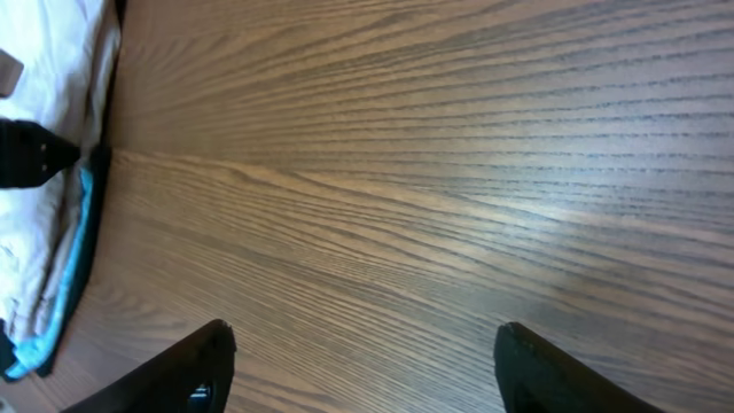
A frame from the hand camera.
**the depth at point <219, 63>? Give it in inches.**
13.9 inches.

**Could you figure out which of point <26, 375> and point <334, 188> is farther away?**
Point <26, 375>.

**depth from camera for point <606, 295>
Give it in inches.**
7.6 inches.

